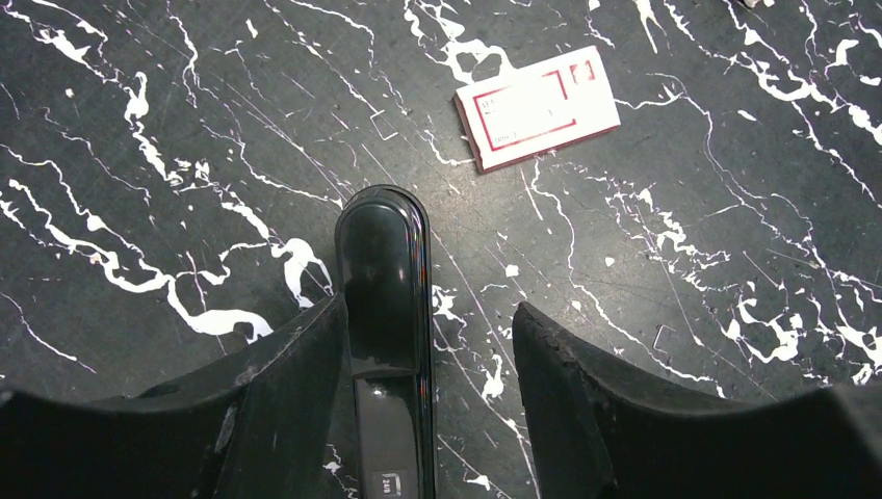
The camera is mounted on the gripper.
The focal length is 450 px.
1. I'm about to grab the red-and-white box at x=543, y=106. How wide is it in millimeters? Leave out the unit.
38
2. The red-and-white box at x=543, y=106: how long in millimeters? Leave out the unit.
70
